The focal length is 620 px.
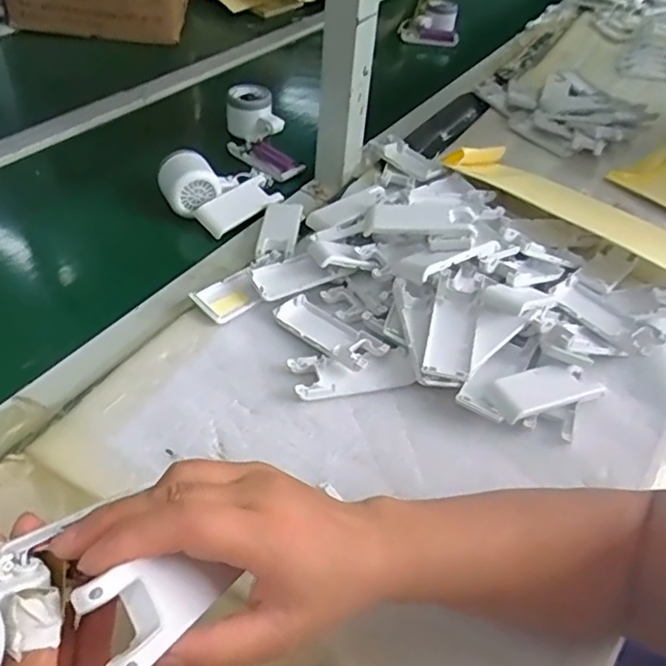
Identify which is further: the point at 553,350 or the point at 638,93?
the point at 638,93

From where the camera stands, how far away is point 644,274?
62.5 cm

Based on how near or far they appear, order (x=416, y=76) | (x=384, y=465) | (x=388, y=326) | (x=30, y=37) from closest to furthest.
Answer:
(x=384, y=465)
(x=388, y=326)
(x=30, y=37)
(x=416, y=76)

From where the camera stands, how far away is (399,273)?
21.62 inches

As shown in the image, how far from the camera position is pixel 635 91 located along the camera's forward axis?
1.046 m

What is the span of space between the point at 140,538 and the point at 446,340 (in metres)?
0.327

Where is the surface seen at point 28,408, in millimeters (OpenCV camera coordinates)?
(-231, 57, 472)

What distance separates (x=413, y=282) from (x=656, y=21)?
118.8 cm

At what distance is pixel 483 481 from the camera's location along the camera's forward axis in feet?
1.529

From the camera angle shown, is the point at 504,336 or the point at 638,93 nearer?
the point at 504,336

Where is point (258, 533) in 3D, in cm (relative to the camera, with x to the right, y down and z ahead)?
(-3.0, 8.2, 25.4)

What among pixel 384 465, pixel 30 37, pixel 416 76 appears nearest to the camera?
pixel 384 465

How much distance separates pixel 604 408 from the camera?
0.509 m

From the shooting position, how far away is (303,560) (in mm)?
263

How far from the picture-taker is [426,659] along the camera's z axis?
0.373 metres

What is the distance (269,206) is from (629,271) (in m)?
0.382

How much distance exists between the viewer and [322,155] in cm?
72.3

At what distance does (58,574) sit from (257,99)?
2.220 feet

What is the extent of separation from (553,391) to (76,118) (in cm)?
68.5

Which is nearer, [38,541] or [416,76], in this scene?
[38,541]

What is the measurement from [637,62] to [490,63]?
1.055 feet

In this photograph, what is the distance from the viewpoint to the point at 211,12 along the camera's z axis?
3.910 feet

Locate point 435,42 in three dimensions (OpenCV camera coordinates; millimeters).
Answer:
(188, -534, 1140)
